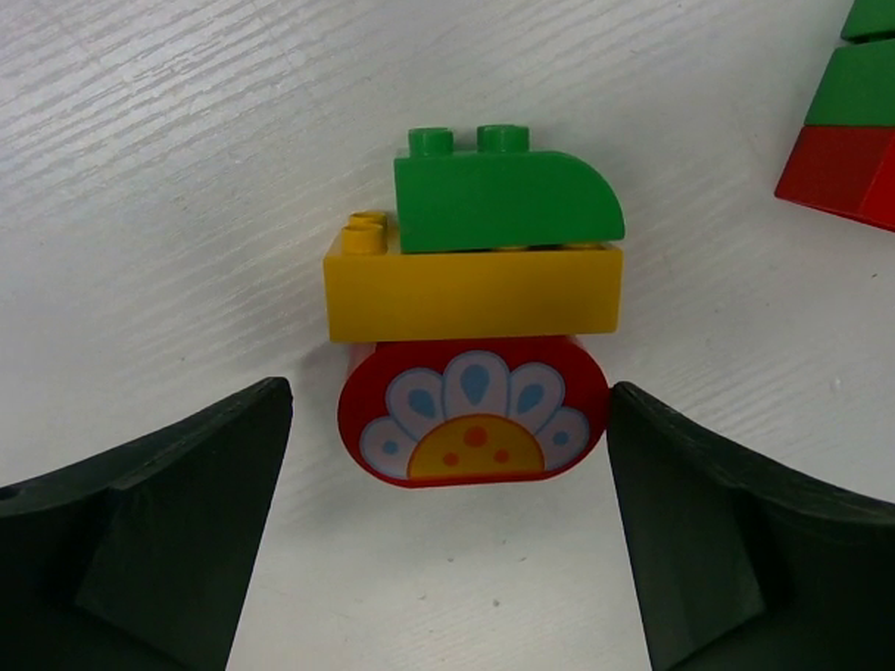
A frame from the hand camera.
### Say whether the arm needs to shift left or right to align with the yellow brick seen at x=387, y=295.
Relative to the gripper, the yellow brick seen at x=387, y=295 is on the left.

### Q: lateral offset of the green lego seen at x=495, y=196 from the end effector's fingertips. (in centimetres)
Relative to the jaws, the side-to-side position of the green lego seen at x=495, y=196 is 1.1 cm to the right.

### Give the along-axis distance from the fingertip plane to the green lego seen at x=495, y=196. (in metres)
In the pointing direction, the distance still to close between the jaws and the green lego seen at x=495, y=196 is 0.012 m.

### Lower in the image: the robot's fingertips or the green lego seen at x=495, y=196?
The robot's fingertips are lower in the image.

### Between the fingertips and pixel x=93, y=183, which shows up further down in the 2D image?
The fingertips are further down in the 2D image.

